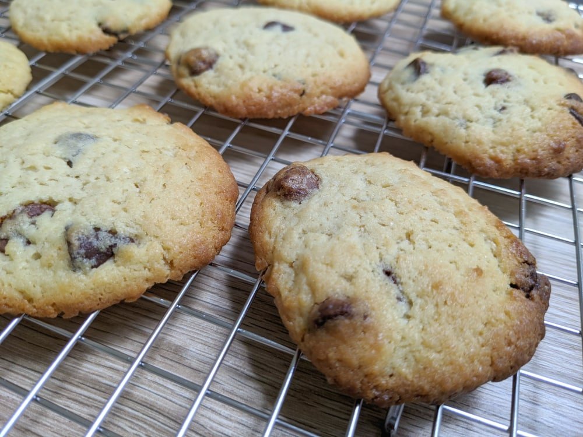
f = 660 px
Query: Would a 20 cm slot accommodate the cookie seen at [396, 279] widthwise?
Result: Yep
